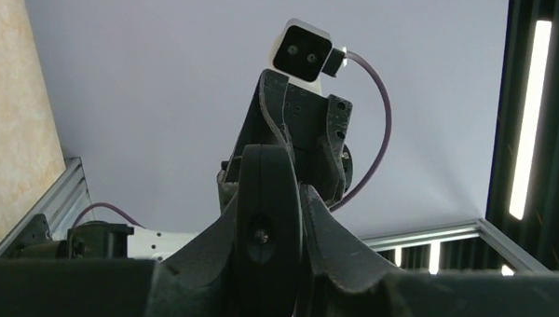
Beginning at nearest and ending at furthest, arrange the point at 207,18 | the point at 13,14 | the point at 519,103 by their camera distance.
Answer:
1. the point at 13,14
2. the point at 207,18
3. the point at 519,103

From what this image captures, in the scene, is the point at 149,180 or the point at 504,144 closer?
the point at 149,180

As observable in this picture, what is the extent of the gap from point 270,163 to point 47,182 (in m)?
0.717

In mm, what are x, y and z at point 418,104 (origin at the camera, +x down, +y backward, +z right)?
(-120, -891, 310)

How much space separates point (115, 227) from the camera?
0.548 meters

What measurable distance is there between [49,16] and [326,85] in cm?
54.9

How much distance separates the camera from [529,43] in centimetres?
227.5

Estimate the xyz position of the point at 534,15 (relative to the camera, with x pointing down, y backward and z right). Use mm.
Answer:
(-794, -2185, 1416)

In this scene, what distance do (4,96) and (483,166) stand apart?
0.984 m

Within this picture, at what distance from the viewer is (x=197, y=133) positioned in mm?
844

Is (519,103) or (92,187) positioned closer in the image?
(92,187)

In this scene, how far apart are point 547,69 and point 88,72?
7.227 feet

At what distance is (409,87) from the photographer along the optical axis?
0.873 meters

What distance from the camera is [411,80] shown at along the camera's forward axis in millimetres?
869

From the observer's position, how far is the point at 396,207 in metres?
0.983

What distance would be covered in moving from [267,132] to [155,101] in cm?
57.5

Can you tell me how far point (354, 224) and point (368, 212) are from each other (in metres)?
0.045

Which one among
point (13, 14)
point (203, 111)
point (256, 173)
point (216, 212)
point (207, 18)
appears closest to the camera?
point (256, 173)

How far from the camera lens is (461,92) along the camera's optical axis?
0.895 m

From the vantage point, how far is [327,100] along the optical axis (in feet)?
1.070

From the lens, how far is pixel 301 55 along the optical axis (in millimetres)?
340

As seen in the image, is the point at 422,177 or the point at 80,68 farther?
the point at 422,177

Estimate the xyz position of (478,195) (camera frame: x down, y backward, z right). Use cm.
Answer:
(9.1, -100.3, 49.4)
